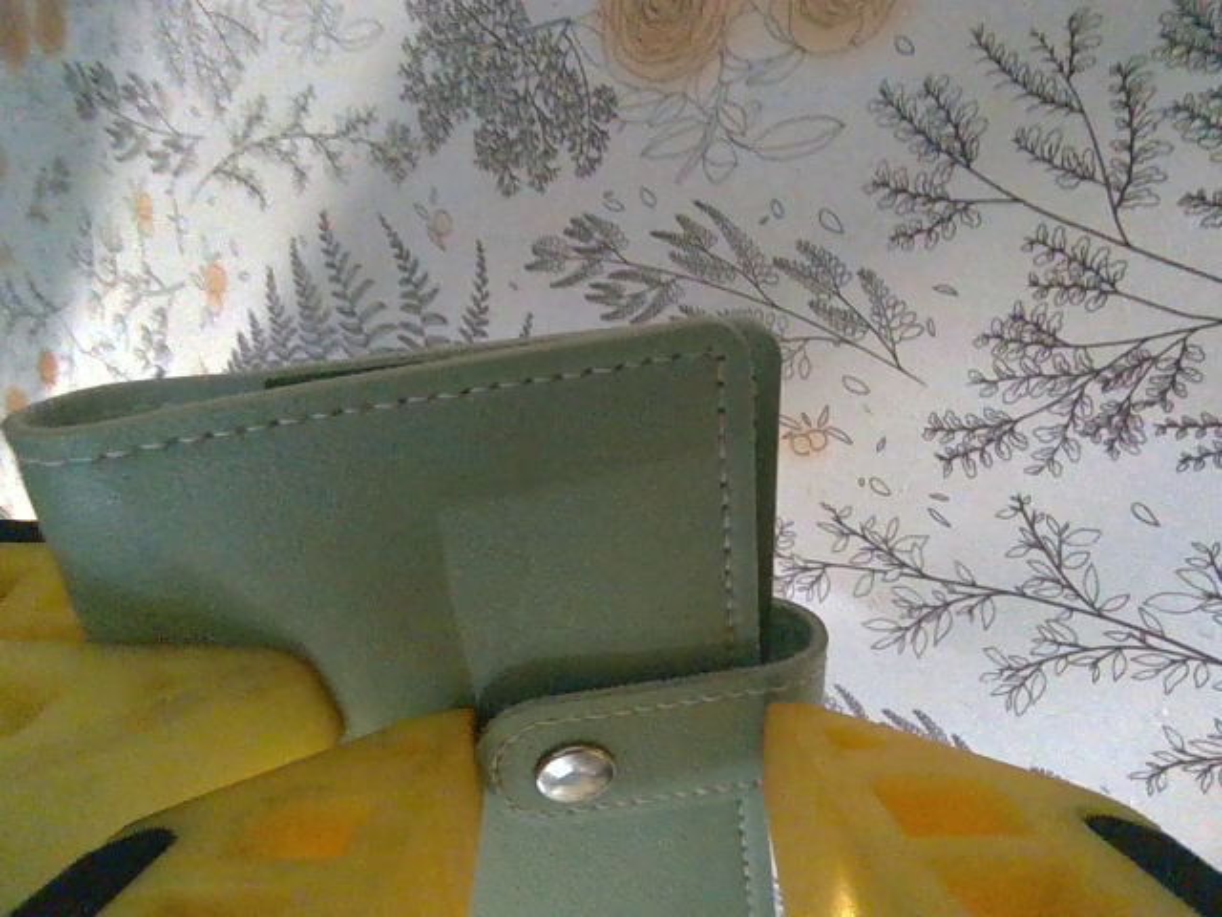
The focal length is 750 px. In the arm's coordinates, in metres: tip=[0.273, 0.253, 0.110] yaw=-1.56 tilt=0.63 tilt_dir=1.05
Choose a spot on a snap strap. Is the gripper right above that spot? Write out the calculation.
Snap strap: pixel (575, 770)
Spot straight below the gripper: (626, 742)
Offset right in the image ≈ -0.002 m
Offset up in the image ≈ -0.001 m
Image right, in the arm's axes = (cos(yaw), sin(yaw)) = (cos(-1.56), sin(-1.56)) = (0.011, -1.000)
Image up, in the arm's axes = (-sin(yaw), cos(yaw)) = (1.000, 0.011)
Move = offset right * image right + offset up * image up = -0.002 * (0.011, -1.000) + (-0.001) * (1.000, 0.011) = (-0.001, 0.002) m
New position = tip + move = (0.273, 0.253) + (-0.001, 0.002) = (0.272, 0.255) m
Length of the move = sqrt((-0.001)^2 + 0.002^2) = 0.002 m
Lined up (within 0.02 m)? 0.002 < 0.02, so yes
